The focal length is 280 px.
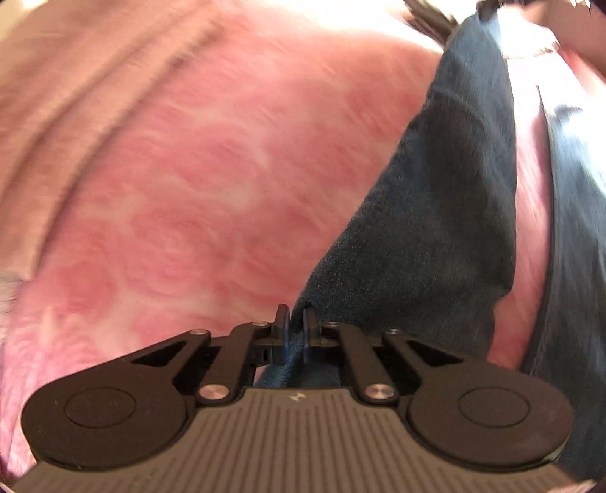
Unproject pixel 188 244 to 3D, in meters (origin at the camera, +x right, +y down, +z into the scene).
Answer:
(-0.106, -0.008, 0.244)

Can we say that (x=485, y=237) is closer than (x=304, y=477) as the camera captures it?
No

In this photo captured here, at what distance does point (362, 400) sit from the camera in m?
0.060

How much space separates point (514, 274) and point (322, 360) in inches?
7.71

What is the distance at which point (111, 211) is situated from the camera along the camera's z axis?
0.889 ft

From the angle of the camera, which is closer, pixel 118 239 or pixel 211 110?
pixel 118 239

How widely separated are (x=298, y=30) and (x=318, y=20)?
2.48 inches

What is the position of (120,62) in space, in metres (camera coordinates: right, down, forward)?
(-0.273, -0.286, 0.277)

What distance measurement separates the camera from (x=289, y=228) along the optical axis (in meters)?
0.238

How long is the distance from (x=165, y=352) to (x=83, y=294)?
0.253 meters

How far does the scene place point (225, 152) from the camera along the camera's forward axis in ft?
0.922

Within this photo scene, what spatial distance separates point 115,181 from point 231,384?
1.109 ft

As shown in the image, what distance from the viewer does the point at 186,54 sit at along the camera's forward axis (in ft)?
1.289

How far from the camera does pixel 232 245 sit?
0.780 ft

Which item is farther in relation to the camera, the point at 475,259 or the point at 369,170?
the point at 369,170

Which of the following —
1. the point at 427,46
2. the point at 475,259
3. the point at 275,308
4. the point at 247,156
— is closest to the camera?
the point at 475,259

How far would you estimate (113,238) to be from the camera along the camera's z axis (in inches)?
10.12

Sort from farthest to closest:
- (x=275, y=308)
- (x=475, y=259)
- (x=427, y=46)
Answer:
(x=427, y=46) → (x=275, y=308) → (x=475, y=259)

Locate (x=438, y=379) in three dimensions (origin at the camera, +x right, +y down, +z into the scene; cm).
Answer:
(3.7, 3.4, 6.4)

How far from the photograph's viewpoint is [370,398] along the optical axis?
0.196ft

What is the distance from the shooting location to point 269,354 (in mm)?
104

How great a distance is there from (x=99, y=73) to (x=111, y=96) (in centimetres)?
4.6

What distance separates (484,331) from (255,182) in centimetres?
24.0
